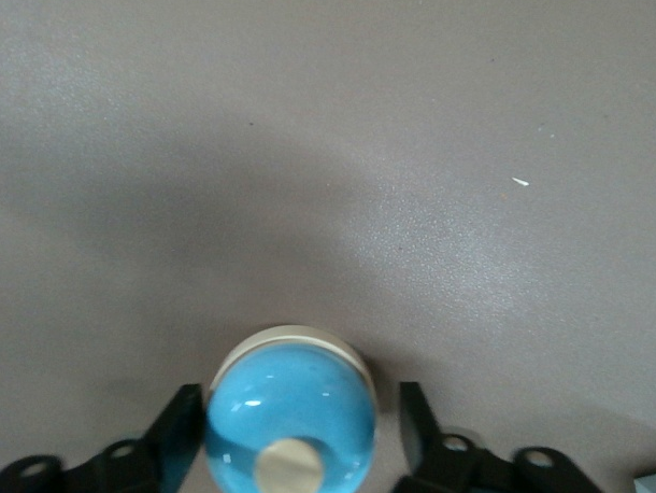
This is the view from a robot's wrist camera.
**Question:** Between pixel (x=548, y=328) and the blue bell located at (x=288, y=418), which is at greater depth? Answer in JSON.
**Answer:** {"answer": "pixel (x=548, y=328)"}

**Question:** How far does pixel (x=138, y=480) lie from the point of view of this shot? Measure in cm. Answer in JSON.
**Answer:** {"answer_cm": 9.4}

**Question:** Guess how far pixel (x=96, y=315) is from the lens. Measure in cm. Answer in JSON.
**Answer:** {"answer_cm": 15.7}

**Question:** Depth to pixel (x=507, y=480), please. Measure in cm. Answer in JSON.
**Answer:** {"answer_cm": 10.2}

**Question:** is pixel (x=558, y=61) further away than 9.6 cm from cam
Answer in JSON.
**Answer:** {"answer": true}

